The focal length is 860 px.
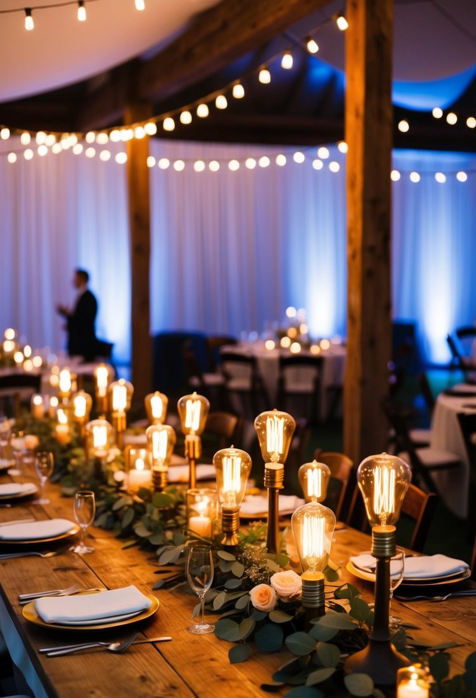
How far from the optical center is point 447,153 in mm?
13493

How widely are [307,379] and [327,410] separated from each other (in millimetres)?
547

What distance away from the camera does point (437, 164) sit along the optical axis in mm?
13754

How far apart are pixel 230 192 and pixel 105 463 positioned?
9.81m

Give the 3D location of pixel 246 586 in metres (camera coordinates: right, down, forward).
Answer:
(0.02, 0.52, 1.89)

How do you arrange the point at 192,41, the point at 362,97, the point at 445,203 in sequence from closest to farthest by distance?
the point at 362,97 < the point at 192,41 < the point at 445,203

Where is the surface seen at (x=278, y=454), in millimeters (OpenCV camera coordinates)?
(95, 247, 2002)

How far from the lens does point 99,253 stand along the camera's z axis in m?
11.9

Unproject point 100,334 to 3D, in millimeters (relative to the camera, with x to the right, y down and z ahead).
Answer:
(-1904, -195, 11915)

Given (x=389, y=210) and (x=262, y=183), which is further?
(x=262, y=183)

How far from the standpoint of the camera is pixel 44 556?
232 cm

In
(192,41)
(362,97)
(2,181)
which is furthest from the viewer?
(2,181)

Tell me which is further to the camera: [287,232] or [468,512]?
[287,232]

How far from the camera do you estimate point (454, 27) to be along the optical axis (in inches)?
248

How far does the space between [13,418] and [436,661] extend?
4199 mm

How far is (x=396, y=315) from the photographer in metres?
13.7

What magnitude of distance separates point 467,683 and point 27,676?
0.97 meters

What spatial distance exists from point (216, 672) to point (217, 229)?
11067 mm

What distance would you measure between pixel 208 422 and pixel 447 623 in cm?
226

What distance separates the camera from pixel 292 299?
12876mm

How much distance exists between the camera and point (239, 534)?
2178mm

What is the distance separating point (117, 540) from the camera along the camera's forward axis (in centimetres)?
247
